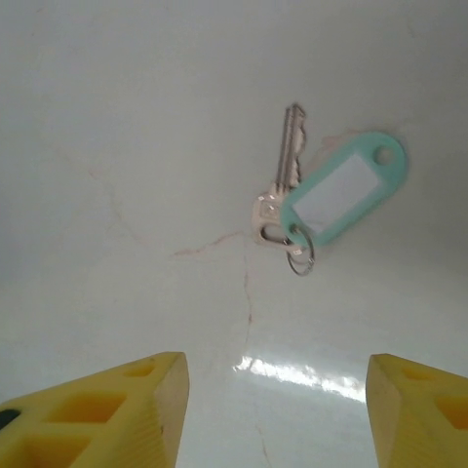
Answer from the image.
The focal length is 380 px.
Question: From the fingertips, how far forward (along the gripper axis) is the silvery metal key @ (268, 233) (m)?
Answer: About 0.064 m.

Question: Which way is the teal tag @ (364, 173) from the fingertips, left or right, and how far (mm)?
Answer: Right 29 mm.

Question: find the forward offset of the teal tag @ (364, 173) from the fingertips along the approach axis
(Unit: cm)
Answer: About 5.6 cm.

